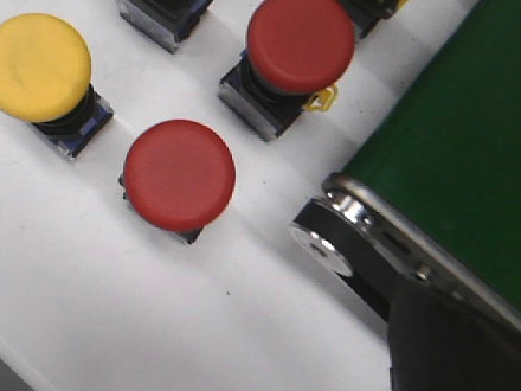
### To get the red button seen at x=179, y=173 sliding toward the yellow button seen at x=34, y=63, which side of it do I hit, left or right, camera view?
Right

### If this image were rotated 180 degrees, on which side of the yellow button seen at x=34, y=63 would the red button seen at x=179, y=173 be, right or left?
Left

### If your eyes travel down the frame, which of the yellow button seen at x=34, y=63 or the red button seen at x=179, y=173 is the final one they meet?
The red button

